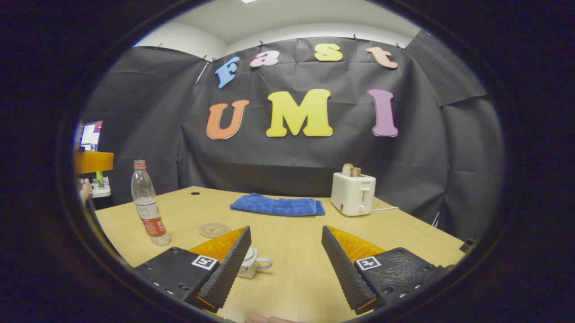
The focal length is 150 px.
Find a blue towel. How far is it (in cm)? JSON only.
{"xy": [254, 203], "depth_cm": 58.8}
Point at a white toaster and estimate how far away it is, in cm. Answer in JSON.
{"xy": [352, 189], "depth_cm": 48.0}
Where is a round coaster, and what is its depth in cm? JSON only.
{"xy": [212, 230], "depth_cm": 36.0}
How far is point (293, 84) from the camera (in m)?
0.716
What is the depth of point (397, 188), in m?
0.625
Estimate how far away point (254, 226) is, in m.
0.428
